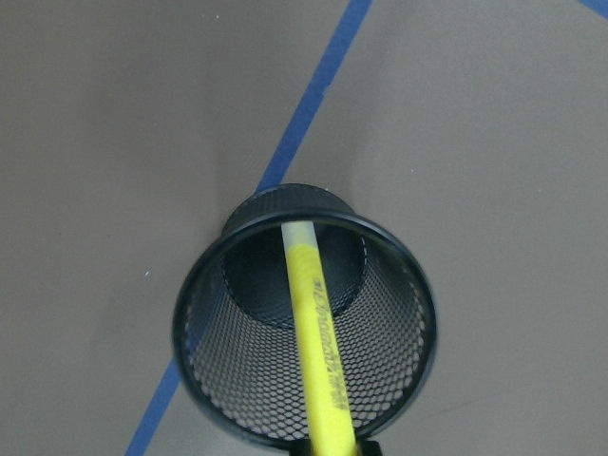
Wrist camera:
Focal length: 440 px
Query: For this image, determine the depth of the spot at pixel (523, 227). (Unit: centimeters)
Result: 24.5 cm
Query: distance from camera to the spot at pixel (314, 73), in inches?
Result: 8.7 in
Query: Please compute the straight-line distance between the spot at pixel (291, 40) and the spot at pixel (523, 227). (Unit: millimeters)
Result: 161 mm
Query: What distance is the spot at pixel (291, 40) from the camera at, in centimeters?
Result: 21.7 cm
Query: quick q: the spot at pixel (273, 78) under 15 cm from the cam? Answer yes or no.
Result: no
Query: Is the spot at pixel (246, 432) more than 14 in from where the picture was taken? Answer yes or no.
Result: no
